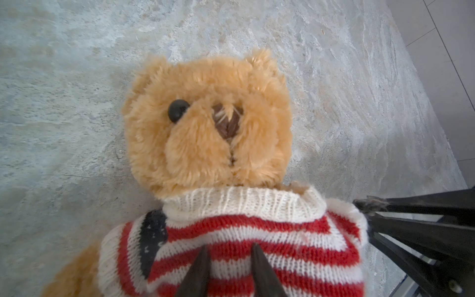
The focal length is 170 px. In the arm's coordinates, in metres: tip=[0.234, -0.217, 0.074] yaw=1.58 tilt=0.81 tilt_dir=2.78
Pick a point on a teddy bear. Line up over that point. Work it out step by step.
Teddy bear: at (206, 112)
Spot straight below the gripper: (227, 254)
Gap right in the picture ≈ -0.018 m
Gap up in the picture ≈ 0.072 m
Picture right, in the arm's axes = (cos(yaw), sin(yaw)) = (cos(1.58), sin(1.58)) = (-0.009, 1.000)
Picture up, in the arm's axes = (-sin(yaw), cos(yaw)) = (-1.000, -0.009)
Move = gap right * picture right + gap up * picture up = -0.018 * (-0.009, 1.000) + 0.072 * (-1.000, -0.009) = (-0.072, -0.019) m
New position = tip + move = (0.234, -0.217) + (-0.072, -0.019) = (0.162, -0.236) m
Distance to move = sqrt((-0.072)^2 + (-0.019)^2) = 0.074 m
Lined up already (within 0.02 m)? 0.074 >= 0.02, so no
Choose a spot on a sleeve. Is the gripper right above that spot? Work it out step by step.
Sleeve: at (131, 244)
Spot straight below the gripper: (227, 254)
Gap right in the picture ≈ -0.052 m
Gap up in the picture ≈ 0.003 m
Picture right, in the arm's axes = (cos(yaw), sin(yaw)) = (cos(1.58), sin(1.58)) = (-0.009, 1.000)
Picture up, in the arm's axes = (-sin(yaw), cos(yaw)) = (-1.000, -0.009)
Move = gap right * picture right + gap up * picture up = -0.052 * (-0.009, 1.000) + 0.003 * (-1.000, -0.009) = (-0.003, -0.052) m
New position = tip + move = (0.234, -0.217) + (-0.003, -0.052) = (0.231, -0.269) m
Distance to move = sqrt((-0.003)^2 + (-0.052)^2) = 0.052 m
Lined up (within 0.02 m)? 0.052 >= 0.02, so no
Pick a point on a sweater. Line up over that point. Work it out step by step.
Sweater: at (307, 230)
Spot straight below the gripper: (227, 254)
Gap right in the picture ≈ 0.037 m
Gap up in the picture ≈ 0.013 m
Picture right, in the arm's axes = (cos(yaw), sin(yaw)) = (cos(1.58), sin(1.58)) = (-0.009, 1.000)
Picture up, in the arm's axes = (-sin(yaw), cos(yaw)) = (-1.000, -0.009)
Move = gap right * picture right + gap up * picture up = 0.037 * (-0.009, 1.000) + 0.013 * (-1.000, -0.009) = (-0.013, 0.037) m
New position = tip + move = (0.234, -0.217) + (-0.013, 0.037) = (0.221, -0.180) m
Distance to move = sqrt((-0.013)^2 + 0.037^2) = 0.039 m
Lined up already (within 0.02 m)? 0.039 >= 0.02, so no
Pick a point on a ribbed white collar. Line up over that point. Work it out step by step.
Ribbed white collar: at (276, 205)
Spot straight below the gripper: (227, 254)
Gap right in the picture ≈ 0.021 m
Gap up in the picture ≈ 0.024 m
Picture right, in the arm's axes = (cos(yaw), sin(yaw)) = (cos(1.58), sin(1.58)) = (-0.009, 1.000)
Picture up, in the arm's axes = (-sin(yaw), cos(yaw)) = (-1.000, -0.009)
Move = gap right * picture right + gap up * picture up = 0.021 * (-0.009, 1.000) + 0.024 * (-1.000, -0.009) = (-0.024, 0.021) m
New position = tip + move = (0.234, -0.217) + (-0.024, 0.021) = (0.210, -0.196) m
Distance to move = sqrt((-0.024)^2 + 0.021^2) = 0.032 m
Lined up already (within 0.02 m)? 0.032 >= 0.02, so no
